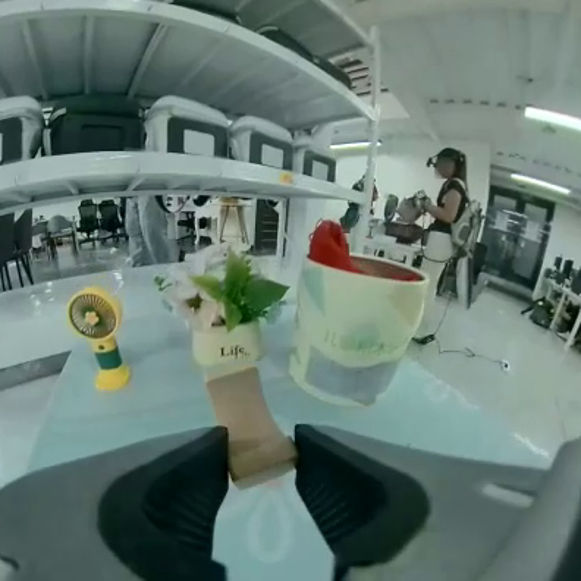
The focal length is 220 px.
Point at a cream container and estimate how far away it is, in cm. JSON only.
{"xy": [358, 346], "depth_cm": 25.2}
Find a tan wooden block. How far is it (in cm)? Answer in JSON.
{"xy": [251, 423], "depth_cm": 10.4}
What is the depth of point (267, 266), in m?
1.20
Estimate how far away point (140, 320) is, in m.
0.50
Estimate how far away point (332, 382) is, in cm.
28.7
